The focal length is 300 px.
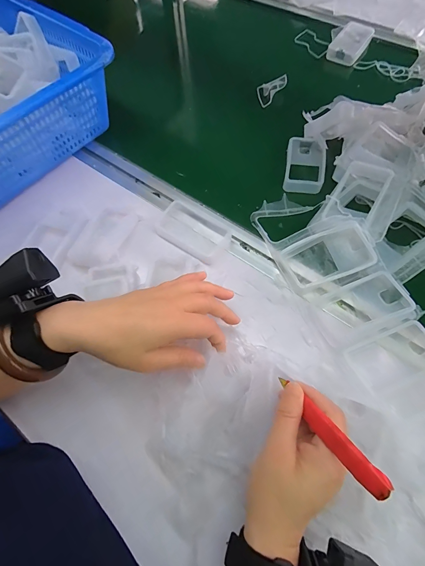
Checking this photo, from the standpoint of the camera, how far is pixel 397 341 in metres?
0.330

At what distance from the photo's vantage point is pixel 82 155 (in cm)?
48.3

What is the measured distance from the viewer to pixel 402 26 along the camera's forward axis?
59.7 cm

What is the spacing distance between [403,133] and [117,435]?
51.7cm

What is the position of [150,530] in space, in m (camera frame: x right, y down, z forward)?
(-0.055, 0.219, 0.261)

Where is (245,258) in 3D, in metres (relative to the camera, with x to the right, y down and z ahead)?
(0.043, -0.032, 0.384)

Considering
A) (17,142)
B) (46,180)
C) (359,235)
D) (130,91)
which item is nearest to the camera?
(359,235)

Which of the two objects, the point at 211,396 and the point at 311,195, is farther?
the point at 311,195

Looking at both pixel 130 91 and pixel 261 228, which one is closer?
pixel 261 228

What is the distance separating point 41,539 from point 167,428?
0.106 m

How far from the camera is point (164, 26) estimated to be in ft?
2.908

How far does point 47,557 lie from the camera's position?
0.179m

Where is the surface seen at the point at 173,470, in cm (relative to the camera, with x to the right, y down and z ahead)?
(-3.6, 17.7, 28.0)

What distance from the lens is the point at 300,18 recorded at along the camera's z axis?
0.651 m

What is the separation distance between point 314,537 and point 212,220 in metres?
0.351

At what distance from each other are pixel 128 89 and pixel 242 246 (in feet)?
3.099

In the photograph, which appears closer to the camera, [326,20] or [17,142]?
[17,142]

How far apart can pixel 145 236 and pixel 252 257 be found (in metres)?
0.143

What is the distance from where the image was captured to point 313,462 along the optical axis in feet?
0.713

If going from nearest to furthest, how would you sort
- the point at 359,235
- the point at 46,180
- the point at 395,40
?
1. the point at 359,235
2. the point at 46,180
3. the point at 395,40

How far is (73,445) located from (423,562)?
325mm

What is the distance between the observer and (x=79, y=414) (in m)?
0.304

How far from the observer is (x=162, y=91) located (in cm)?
101.5
